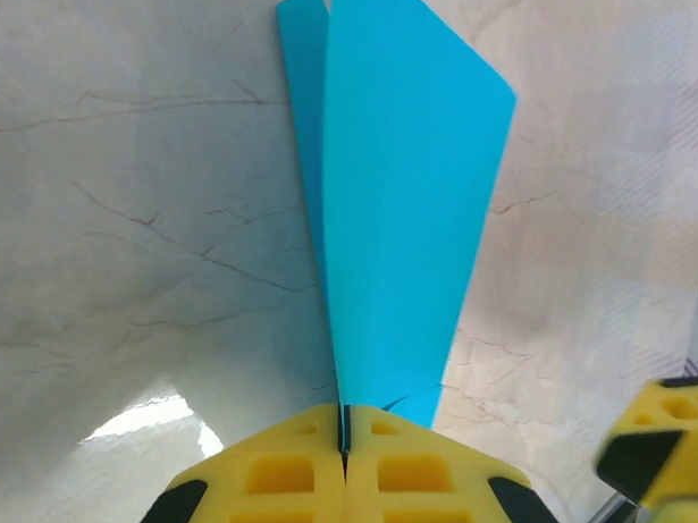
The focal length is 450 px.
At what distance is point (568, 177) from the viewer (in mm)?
230

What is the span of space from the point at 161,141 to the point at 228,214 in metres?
0.022

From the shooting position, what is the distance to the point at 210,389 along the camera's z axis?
112 millimetres

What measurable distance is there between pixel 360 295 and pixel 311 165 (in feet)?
0.126

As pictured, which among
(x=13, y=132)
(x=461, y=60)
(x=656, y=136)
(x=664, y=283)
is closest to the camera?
(x=13, y=132)

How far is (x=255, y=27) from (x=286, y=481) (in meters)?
0.098

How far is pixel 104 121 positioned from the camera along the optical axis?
87 mm

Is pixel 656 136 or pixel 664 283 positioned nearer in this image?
pixel 656 136

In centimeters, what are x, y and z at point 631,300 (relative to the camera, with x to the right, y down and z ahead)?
(21.4, 2.9, 33.8)

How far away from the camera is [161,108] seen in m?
0.093

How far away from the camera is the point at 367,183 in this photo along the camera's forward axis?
120 mm

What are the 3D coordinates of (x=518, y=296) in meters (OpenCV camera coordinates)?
(0.081, 0.017, 0.214)

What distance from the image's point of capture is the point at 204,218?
0.340 feet

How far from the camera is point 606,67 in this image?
241 millimetres

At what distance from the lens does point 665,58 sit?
303 millimetres

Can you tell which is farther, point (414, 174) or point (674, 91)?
point (674, 91)

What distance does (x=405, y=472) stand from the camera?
0.071 meters

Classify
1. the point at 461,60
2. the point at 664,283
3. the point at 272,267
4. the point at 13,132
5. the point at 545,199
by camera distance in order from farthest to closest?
the point at 664,283 > the point at 545,199 > the point at 461,60 > the point at 272,267 > the point at 13,132

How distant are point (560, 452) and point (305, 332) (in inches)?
9.50

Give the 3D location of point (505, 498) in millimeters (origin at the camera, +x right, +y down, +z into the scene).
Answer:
(21, 31, 58)

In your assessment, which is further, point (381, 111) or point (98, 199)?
point (381, 111)

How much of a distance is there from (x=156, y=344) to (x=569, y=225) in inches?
8.57

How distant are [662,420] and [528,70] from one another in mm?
141
